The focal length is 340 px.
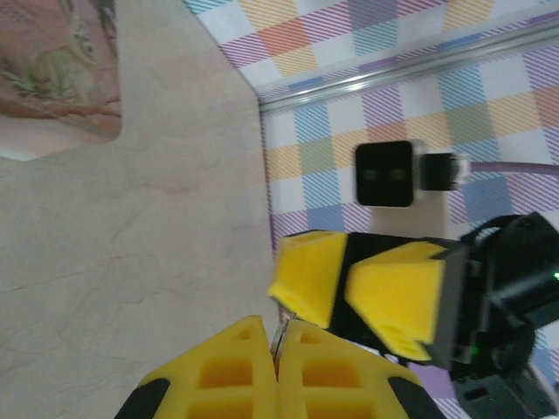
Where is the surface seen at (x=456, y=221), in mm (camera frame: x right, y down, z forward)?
(391, 23, 734)

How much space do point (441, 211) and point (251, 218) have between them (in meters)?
0.513

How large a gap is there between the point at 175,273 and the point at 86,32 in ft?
0.904

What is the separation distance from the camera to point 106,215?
1.081 feet

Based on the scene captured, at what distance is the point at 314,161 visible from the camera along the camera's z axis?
0.873 metres

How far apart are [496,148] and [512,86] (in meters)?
0.145

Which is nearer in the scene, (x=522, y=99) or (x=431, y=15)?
(x=431, y=15)

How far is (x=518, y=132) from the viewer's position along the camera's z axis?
730 millimetres

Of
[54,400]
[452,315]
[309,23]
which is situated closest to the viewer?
[452,315]

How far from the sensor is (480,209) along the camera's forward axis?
0.722 m

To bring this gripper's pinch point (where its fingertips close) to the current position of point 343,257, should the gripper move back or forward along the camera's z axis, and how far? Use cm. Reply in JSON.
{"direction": "forward", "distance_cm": 11.2}

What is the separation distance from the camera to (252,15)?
0.615 metres

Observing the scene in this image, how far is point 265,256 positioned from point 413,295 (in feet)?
1.993

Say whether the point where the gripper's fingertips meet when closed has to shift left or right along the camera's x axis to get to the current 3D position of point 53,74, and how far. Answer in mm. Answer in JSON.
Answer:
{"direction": "left", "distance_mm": 128}

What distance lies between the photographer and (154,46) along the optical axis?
0.454m

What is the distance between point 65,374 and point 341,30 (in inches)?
28.06

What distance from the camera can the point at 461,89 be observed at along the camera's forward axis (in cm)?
78.3

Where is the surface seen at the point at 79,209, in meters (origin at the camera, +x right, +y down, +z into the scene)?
(-0.172, -0.001, 0.300)

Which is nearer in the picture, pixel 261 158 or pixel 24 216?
pixel 24 216

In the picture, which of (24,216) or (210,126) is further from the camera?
(210,126)

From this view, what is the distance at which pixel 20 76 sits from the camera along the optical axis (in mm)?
176

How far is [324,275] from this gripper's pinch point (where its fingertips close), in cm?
9.6

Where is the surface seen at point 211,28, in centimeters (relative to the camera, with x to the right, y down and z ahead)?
(-11.6, -33.9, 63.2)

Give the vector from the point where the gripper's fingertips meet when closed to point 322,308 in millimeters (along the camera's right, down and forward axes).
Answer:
(26, 19, 97)

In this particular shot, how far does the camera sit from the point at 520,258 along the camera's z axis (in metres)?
0.231

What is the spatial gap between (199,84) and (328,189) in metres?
0.415

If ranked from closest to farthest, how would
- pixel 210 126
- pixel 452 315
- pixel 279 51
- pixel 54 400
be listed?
1. pixel 452 315
2. pixel 54 400
3. pixel 210 126
4. pixel 279 51
